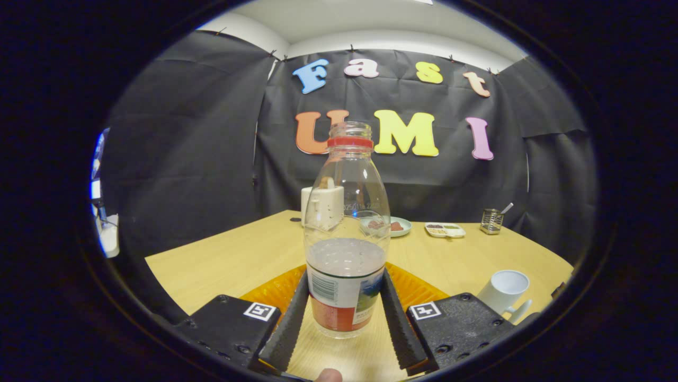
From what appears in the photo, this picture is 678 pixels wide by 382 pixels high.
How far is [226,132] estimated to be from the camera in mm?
742

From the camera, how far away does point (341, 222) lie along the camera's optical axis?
9.8 centimetres

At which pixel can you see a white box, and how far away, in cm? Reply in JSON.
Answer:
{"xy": [323, 207], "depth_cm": 10.1}

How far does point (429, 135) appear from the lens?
2.641 feet

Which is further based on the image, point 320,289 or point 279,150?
point 279,150

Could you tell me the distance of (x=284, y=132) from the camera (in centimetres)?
91.0

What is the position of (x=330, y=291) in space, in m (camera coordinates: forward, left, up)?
(0.099, 0.009, -0.071)

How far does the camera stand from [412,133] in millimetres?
820

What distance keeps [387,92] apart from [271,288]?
1.14m

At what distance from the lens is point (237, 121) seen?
78.0 centimetres

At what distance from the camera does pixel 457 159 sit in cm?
77.3

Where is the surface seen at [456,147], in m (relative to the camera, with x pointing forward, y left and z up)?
(0.772, -0.615, 0.313)

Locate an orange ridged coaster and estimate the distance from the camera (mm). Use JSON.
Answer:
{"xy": [423, 289], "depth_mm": 92}

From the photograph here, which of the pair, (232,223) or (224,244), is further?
(232,223)

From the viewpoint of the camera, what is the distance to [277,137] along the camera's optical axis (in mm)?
911

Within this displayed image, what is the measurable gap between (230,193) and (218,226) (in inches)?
8.79

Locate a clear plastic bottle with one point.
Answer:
[347, 212]

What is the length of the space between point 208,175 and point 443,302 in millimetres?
1002

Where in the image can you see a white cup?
(503, 289)

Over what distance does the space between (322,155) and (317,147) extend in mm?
61

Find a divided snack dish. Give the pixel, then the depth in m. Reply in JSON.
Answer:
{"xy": [444, 229], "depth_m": 0.567}

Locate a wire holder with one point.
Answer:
(491, 220)

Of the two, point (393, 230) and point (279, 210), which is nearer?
point (393, 230)
